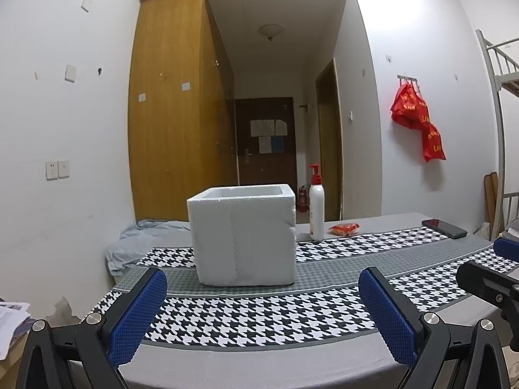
Someone named the side of the small orange-red packet near (347, 228) that the black phone is on and got it right. Which side did they name, left or right?
right
If you stood in front of the camera, facing it, which way, right or left, would you turn your head to look straight at the black phone?
left
Which way should the wrist camera pan, right or left, to bring the small orange-red packet near (347, 228) to the middle of the image?
right
